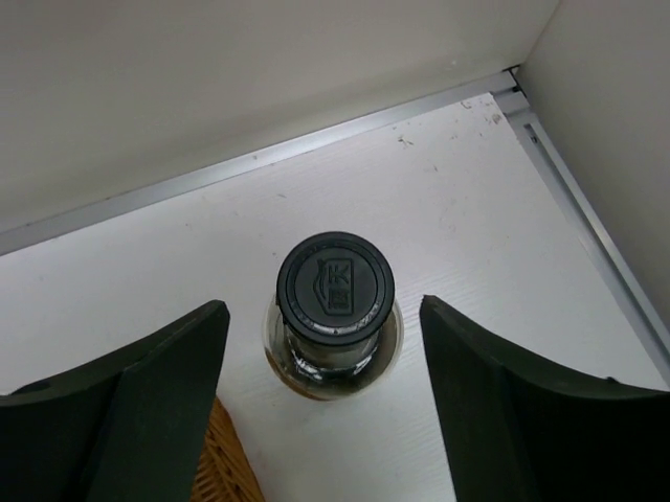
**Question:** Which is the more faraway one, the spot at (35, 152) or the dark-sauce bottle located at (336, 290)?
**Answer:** The spot at (35, 152)

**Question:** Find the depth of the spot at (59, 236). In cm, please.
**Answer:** Around 37.1 cm

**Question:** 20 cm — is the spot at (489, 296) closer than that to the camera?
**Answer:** No

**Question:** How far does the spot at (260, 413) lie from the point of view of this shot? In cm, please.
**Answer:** Around 32.9 cm

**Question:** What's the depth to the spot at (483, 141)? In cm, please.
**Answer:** Around 41.9 cm

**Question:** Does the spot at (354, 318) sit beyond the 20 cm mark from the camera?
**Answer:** No

